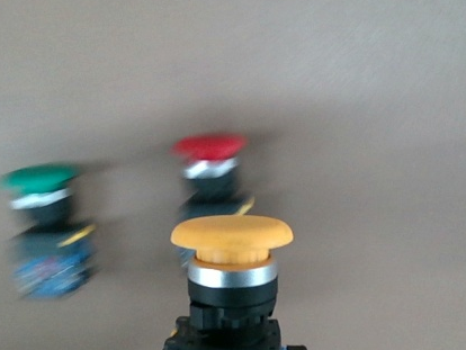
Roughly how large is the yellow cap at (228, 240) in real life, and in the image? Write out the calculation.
Physical size ≈ 3.8 cm
Edges: (171, 240), (292, 240)
Size in pixels = 292 - 171 = 121 px
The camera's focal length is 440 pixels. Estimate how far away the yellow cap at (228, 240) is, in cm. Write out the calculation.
Distance from the camera = focal length · physical size / size in pixels = 440 · 3.8 / 121 = 13.8 cm
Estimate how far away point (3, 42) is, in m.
0.265
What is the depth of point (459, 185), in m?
0.275
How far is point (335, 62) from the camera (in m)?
0.260
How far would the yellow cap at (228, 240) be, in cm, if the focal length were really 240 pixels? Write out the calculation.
Distance from the camera = focal length · physical size / size in pixels = 240 · 3.8 / 121 = 7.5 cm
